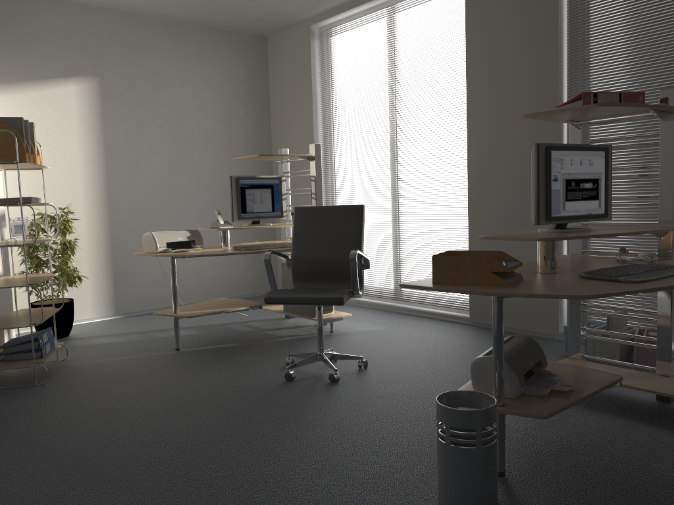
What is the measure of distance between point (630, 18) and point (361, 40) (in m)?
2.72

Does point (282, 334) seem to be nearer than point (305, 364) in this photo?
No

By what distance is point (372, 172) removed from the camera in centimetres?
590

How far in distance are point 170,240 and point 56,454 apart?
6.82 feet

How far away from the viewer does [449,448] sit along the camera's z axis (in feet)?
6.51

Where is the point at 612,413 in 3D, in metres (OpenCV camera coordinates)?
(1.34, 0.78, 2.83)

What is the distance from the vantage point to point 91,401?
328cm

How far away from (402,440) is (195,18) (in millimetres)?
5007

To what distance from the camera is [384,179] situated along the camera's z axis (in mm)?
5629

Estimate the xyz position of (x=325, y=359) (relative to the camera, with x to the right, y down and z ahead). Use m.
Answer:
(-0.07, 0.66, 3.62)

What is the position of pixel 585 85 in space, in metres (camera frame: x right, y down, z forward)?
(1.73, -1.17, 4.07)

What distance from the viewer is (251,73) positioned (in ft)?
21.8

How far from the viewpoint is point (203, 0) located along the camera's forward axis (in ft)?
18.0

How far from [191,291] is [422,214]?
2.63m

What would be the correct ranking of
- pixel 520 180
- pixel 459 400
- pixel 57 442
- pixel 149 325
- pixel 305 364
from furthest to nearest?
pixel 149 325
pixel 520 180
pixel 305 364
pixel 57 442
pixel 459 400

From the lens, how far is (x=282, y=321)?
17.3 feet

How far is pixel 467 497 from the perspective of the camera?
1970 mm

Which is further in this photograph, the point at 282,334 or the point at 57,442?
the point at 282,334

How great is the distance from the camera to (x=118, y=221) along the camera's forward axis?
18.9 feet

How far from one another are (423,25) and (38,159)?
3393mm

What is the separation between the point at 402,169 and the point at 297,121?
1.61 m

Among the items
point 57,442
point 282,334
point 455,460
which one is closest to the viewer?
point 455,460

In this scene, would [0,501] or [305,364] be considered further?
[305,364]
